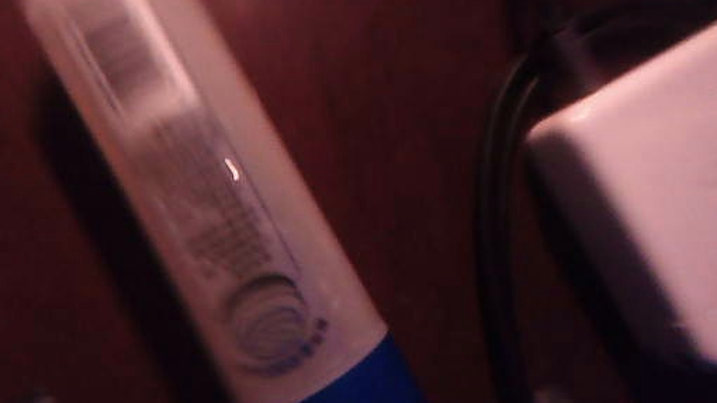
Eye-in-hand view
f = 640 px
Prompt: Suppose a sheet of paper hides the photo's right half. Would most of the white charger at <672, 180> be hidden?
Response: yes

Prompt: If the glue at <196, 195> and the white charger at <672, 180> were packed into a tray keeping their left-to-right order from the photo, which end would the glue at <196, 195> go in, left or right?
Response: left

